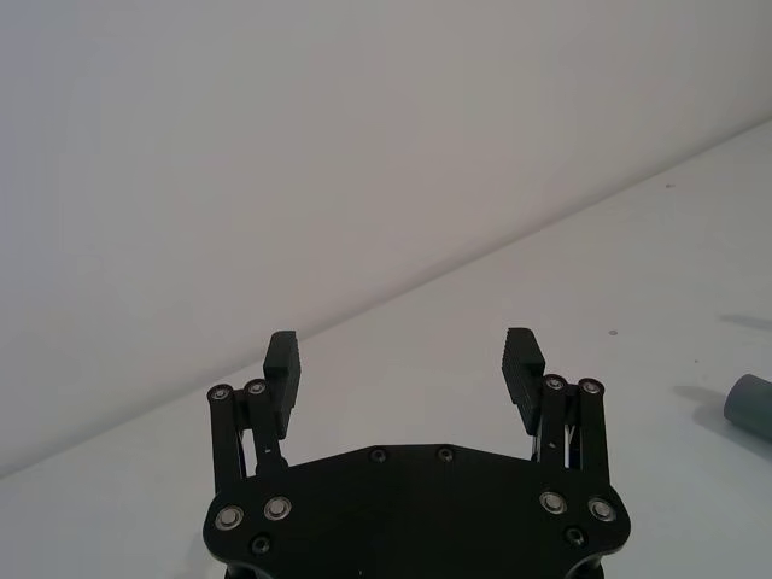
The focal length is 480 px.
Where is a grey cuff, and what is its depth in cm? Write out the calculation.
Pixel: (750, 404)
Opposite edges: (747, 374), (747, 432)
Size in the image = 432 - 374 = 58 px
Physical size ≈ 2.9 cm
Distance from the camera = focal length · physical size / size in the image = 480 · 2.9 / 58 = 24.0 cm
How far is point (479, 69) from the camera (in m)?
0.41
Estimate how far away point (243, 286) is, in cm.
36.3
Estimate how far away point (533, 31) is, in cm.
42.2
